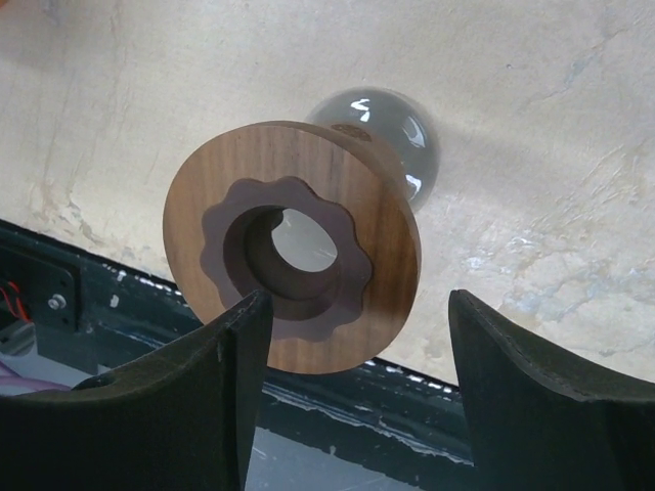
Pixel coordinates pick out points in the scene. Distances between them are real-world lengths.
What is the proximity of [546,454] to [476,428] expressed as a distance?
0.045m

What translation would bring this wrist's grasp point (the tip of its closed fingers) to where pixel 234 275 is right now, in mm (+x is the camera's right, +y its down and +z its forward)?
(-46, -6, 26)

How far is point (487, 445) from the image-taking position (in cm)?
10.0

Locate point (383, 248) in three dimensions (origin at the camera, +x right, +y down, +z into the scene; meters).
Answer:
(0.019, 0.001, 0.150)

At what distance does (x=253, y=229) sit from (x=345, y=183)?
0.050 metres

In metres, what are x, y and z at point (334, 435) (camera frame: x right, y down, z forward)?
(0.006, 0.164, 0.383)

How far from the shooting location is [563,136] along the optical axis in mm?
247

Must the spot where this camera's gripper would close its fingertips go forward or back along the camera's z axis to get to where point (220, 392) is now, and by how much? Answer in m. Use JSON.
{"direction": "back", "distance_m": 0.053}

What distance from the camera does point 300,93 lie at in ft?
0.929

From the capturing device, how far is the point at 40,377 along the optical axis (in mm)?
471

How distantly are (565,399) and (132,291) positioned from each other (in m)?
0.384

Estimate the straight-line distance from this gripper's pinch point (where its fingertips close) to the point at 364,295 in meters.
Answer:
0.011

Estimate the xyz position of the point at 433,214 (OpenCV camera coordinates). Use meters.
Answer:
(0.070, -0.021, 0.288)

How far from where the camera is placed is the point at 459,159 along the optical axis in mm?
270

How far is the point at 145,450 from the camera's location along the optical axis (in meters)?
0.065

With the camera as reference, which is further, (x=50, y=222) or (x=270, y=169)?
(x=50, y=222)

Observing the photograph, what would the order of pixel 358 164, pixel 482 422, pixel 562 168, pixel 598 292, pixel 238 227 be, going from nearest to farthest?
pixel 482 422
pixel 358 164
pixel 238 227
pixel 562 168
pixel 598 292

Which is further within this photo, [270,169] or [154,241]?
[154,241]

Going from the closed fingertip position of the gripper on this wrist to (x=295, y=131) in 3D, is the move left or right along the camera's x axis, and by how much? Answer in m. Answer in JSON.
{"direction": "left", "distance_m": 0.021}

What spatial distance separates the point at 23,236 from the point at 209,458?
1.297ft

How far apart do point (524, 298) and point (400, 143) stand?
0.134 meters

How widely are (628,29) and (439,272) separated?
0.176 m

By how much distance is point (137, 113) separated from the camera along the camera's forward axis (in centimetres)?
32.3

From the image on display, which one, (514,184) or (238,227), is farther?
(514,184)

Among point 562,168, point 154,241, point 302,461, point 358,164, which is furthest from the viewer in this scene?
point 302,461

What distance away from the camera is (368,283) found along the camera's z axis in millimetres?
157

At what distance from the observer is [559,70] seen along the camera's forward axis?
0.771 ft
